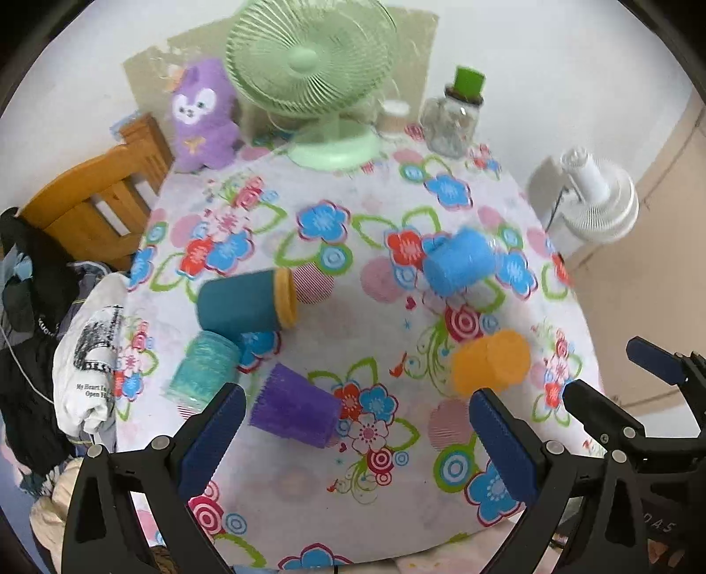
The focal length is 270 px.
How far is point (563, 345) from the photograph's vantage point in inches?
12.12

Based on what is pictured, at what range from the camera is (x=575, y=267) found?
3.577 ft

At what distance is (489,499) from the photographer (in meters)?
0.229

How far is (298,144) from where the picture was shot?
0.422m

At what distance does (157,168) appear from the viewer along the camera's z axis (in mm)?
415

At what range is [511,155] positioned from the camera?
1.974 ft

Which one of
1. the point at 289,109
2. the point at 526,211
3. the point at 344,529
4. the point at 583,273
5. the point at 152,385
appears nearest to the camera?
the point at 344,529

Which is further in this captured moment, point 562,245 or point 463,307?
point 562,245

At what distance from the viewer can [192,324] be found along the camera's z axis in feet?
0.989

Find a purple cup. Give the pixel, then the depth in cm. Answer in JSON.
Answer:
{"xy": [293, 409], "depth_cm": 21.7}

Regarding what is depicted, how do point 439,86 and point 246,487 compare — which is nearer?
point 246,487

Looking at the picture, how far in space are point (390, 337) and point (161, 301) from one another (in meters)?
0.317

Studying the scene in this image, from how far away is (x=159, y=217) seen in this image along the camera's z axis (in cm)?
37.4

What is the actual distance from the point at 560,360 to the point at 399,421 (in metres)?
0.249

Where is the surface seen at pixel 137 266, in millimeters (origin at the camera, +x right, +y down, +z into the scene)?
(-355, -68, 333)

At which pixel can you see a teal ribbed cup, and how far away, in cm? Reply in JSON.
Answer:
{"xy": [205, 369], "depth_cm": 22.5}

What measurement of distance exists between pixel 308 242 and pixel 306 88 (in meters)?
0.210

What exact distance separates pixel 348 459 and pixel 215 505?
0.556 feet

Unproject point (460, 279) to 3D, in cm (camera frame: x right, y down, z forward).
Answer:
(11.9, -3.3, 29.2)
